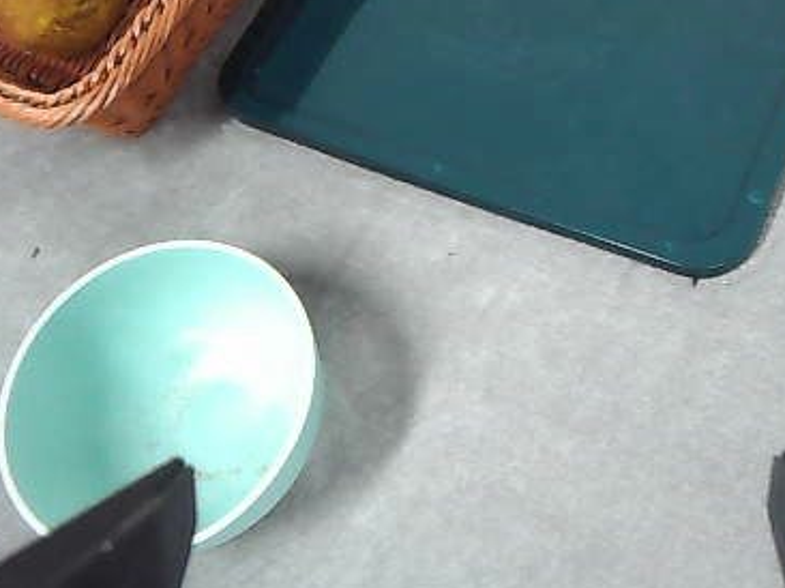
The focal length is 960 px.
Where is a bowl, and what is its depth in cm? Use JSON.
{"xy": [176, 353], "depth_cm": 41.0}
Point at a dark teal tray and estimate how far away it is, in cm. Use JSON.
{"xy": [605, 84], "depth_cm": 43.4}
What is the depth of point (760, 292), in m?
0.383
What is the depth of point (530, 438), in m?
0.373
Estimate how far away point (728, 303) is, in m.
0.383
